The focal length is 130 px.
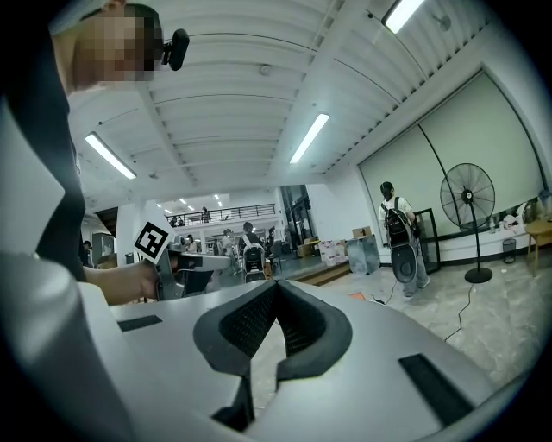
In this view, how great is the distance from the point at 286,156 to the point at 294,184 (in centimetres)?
112.9

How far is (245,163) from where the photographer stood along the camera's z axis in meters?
2.828

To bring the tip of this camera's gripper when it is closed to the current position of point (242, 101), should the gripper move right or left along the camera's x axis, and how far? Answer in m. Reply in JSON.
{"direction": "left", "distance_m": 0.445}

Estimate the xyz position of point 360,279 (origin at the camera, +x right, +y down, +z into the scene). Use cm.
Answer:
(177.0, 132.9, 231.5)

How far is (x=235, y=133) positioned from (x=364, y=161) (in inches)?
123.35

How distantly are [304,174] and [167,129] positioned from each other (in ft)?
11.773

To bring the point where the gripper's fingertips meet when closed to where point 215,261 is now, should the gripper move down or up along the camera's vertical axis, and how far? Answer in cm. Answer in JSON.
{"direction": "down", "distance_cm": 3.0}

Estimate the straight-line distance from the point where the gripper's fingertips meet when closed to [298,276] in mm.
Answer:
3324

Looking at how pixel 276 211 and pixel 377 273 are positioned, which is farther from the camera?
pixel 276 211

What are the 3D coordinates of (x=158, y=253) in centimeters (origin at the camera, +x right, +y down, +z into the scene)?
(-19.8, 6.2, 16.9)

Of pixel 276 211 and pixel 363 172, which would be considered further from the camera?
pixel 276 211

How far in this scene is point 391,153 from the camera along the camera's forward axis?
83.87 inches

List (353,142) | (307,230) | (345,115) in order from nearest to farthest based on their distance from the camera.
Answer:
(345,115) → (353,142) → (307,230)

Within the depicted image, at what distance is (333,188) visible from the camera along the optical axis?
12.939 ft

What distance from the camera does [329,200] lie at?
13.773 ft

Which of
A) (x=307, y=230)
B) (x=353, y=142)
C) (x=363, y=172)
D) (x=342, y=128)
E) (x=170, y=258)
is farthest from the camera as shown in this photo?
(x=307, y=230)

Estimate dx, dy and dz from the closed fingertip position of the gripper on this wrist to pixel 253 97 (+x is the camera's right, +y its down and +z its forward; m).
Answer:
(-0.301, -1.636, 1.242)

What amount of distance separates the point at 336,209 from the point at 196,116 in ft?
13.628

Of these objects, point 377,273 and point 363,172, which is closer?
point 377,273

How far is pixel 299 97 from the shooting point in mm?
1421

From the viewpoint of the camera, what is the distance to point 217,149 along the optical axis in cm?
218.9

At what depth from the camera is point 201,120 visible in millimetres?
1484

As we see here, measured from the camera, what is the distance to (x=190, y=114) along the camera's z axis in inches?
52.08

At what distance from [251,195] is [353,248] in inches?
182.10

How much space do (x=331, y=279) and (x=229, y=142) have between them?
356.5 centimetres

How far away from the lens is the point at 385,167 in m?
2.334

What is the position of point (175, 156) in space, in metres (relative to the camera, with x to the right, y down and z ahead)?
(-1.805, -1.071, 1.860)
